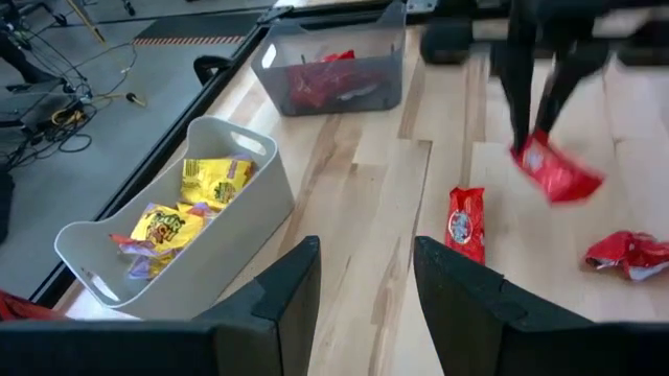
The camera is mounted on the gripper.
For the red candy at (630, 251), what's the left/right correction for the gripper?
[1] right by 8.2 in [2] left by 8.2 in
1
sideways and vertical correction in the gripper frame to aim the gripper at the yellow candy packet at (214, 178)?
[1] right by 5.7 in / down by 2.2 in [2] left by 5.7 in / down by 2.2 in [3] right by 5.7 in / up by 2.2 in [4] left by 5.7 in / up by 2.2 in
2
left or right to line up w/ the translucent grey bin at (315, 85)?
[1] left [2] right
1
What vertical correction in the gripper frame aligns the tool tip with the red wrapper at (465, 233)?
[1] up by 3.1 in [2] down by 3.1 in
2
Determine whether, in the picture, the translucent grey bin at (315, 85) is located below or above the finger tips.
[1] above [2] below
1
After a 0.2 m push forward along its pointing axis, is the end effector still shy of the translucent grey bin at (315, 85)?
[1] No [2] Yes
2
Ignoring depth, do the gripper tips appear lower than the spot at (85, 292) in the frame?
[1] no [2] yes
1
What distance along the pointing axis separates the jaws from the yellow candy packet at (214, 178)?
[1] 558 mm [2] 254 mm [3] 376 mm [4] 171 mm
2
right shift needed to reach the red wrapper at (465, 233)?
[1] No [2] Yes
2
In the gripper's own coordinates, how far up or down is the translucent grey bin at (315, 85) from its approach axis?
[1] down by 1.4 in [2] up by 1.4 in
2
